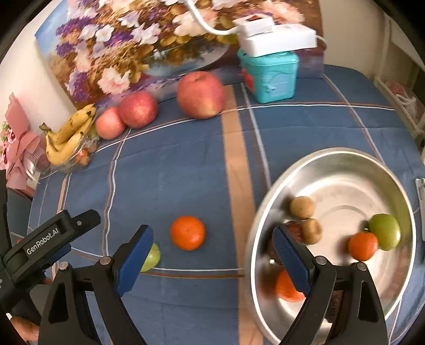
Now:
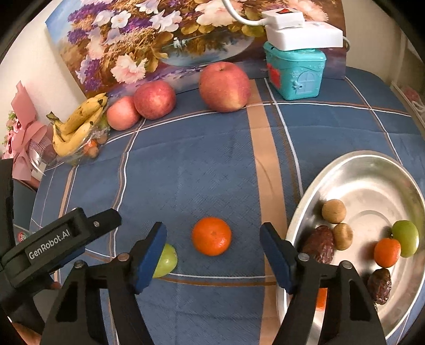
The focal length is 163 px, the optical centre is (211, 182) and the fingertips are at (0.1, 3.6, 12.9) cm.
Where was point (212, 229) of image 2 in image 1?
[187, 226]
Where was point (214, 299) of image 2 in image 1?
[195, 291]
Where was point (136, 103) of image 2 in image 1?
[121, 113]
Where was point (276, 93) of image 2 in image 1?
[251, 97]
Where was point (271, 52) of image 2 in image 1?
[243, 59]
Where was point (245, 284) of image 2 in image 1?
[220, 276]
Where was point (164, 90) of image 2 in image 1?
[146, 100]
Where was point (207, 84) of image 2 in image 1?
[183, 94]
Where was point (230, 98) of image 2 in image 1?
[204, 106]
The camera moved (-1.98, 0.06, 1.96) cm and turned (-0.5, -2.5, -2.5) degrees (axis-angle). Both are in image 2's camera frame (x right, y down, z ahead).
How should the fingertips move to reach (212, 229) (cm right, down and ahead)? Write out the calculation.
Same point in image 1: (187, 226)
Lens distortion: small
Without the rotation = (187, 226) rotated by (0.5, 2.5, 2.5) degrees = (192, 223)
Disparity in x = 192 - 212 = -20 px
Pixels from centre = 192 - 211 = -19 px
Depth = (focal length × move right - pixels from centre × move ahead) / disparity = (163 × (-1.98) - (-19) × 1.96) / (-20) = (-322.74 - (-37.24)) / (-20) = -285.5 / (-20) = 14.3 cm
Right of the camera ≈ 0.1 cm
Down from the camera ≈ 4.3 cm
Offset = (right, down, depth) - fingertips = (0.1, 4.3, 14.3) - (0.1, 3.6, 12.9) = (0.0, 0.7, 1.4) cm
Between the fingers? maybe
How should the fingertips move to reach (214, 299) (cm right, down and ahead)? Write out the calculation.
Same point in image 1: (195, 291)
Lens distortion: too large to triangulate
Depth by eye ≈ 13.0 cm
Right of the camera ≈ 0.3 cm
Down from the camera ≈ 11.5 cm
Offset = (right, down, depth) - fingertips = (0.3, 11.5, 13.0) - (0.1, 3.6, 12.9) = (0.2, 7.9, 0.1) cm
Between the fingers? no
